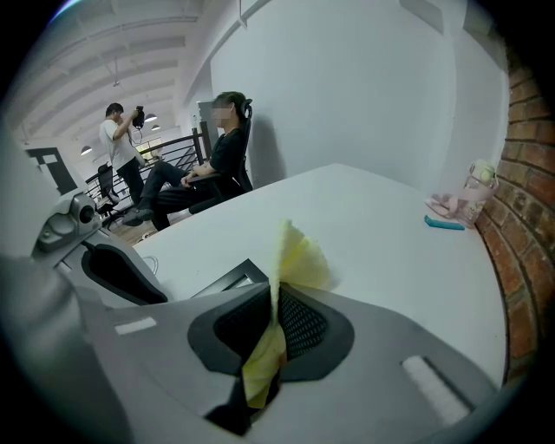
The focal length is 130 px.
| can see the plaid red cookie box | N. |
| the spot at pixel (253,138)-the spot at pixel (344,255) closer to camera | The spot at pixel (344,255). |
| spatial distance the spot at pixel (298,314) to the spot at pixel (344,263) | 0.101 m. |
